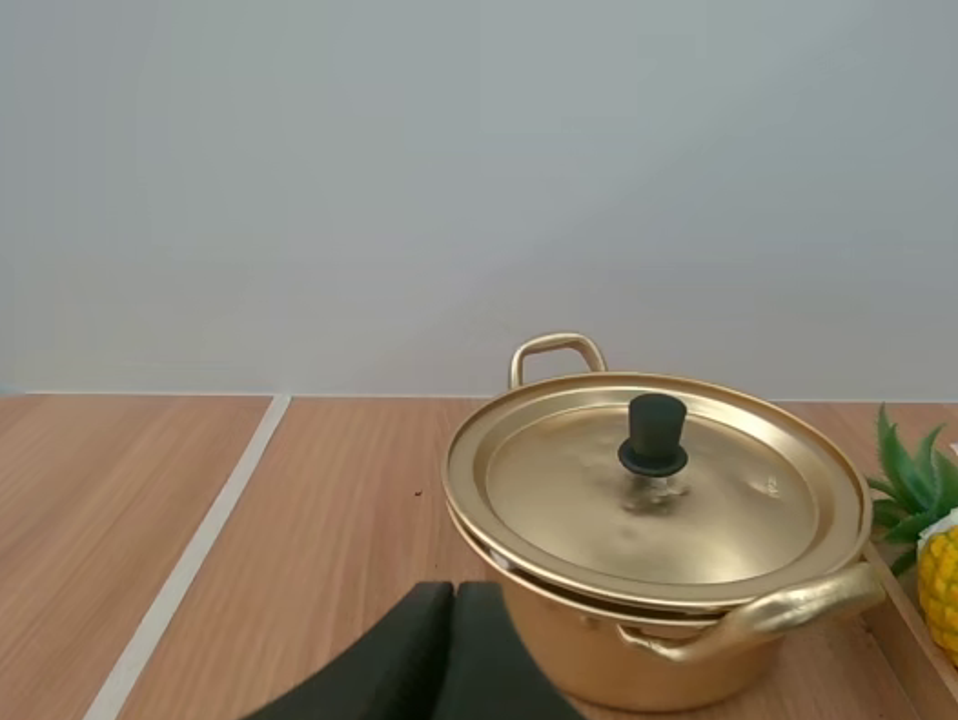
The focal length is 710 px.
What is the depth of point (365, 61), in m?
0.388
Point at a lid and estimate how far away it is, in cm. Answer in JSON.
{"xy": [672, 493], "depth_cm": 27.2}
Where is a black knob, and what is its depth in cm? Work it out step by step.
Position in the image: (652, 454)
Edges: (652, 394), (652, 476)
Size in the image = 476 - 394 = 82 px
True size ≈ 3.2 cm
Distance from the camera = focal length * true size / size in the image = 710 * 3.2 / 82 = 27.7 cm
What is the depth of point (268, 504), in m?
0.386
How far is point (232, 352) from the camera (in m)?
0.477
